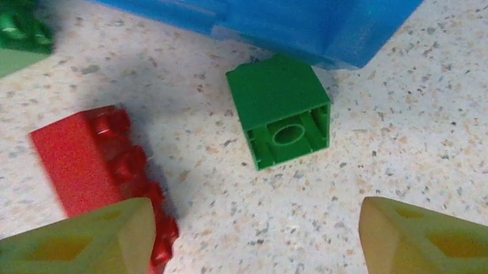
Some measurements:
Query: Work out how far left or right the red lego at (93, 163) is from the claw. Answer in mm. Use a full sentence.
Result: The lateral offset of the red lego at (93, 163) from the gripper fingertips is 54 millimeters left.
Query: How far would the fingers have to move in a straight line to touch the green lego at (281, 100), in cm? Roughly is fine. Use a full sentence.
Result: The straight-line distance between the gripper tips and the green lego at (281, 100) is 4 centimeters.
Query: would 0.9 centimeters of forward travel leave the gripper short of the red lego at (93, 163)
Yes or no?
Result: Yes
